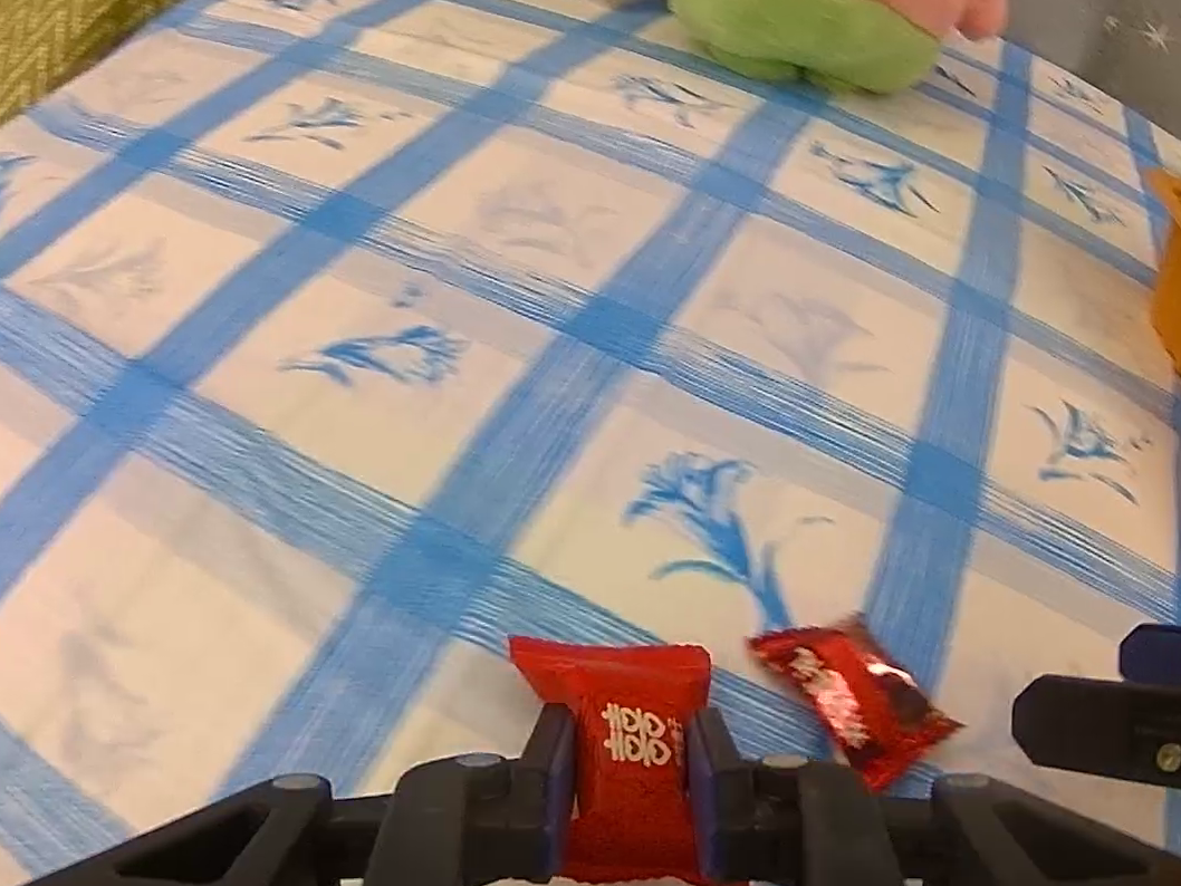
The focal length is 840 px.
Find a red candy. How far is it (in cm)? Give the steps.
Pixel: (871, 703)
Edge pixels: (819, 715), (887, 656)
Span in the image = √((887 - 819)² + (715 - 656)²) = 90 px
Actual span ≈ 2.3 cm
Depth = focal length · actual span / span in the image = 840 · 2.3 / 90 = 21.5 cm
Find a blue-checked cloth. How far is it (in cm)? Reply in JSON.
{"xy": [400, 316], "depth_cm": 26.4}
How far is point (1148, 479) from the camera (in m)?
0.288
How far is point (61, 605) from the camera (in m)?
0.186
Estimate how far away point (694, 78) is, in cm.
39.5
